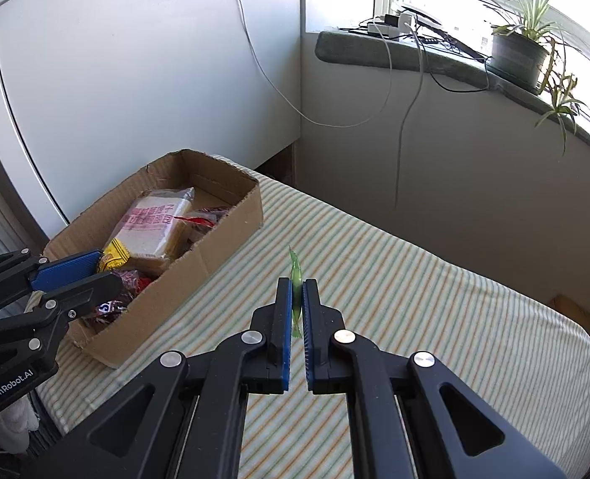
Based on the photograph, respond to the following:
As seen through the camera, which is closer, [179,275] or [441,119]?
[179,275]

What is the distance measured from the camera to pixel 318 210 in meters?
0.33

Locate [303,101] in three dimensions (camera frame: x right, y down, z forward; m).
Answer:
(0.024, -0.368, 0.622)

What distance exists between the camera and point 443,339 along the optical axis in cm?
21.4

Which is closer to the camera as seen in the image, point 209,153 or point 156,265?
point 156,265

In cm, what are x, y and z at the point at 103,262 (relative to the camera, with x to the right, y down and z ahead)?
(-11.7, 1.7, 12.7)

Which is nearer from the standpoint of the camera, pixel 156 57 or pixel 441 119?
pixel 156 57

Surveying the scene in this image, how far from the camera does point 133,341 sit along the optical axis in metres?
0.19

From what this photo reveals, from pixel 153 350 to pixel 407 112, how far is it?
605mm

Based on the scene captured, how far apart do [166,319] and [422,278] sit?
27.5cm

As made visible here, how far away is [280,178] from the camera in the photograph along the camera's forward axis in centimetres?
82.8

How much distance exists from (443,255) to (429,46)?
0.65 metres

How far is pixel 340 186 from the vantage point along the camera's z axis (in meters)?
0.73

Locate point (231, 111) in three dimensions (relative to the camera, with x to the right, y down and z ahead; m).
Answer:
(-0.129, -0.255, 0.461)

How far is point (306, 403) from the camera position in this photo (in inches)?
7.33

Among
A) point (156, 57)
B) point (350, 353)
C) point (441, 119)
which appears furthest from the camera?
point (441, 119)

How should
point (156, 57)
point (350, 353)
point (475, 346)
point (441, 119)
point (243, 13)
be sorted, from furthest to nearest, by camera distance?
point (441, 119) → point (243, 13) → point (156, 57) → point (475, 346) → point (350, 353)

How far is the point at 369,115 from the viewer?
1.766ft

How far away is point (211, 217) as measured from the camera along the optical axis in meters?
0.25

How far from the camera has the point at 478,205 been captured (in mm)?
495

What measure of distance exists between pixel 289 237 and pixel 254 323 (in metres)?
0.21

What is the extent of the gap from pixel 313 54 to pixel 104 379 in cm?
72.0

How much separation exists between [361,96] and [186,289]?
0.54 meters
